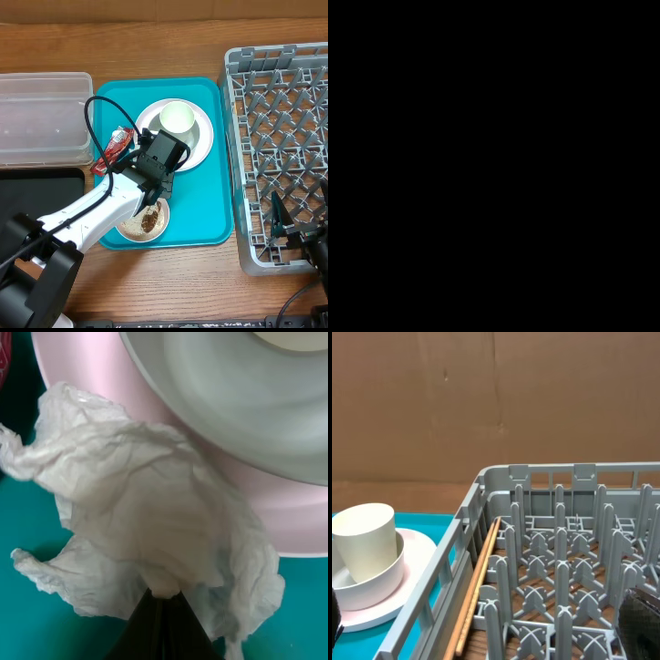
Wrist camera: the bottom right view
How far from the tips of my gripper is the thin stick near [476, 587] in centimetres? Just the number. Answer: 24.6
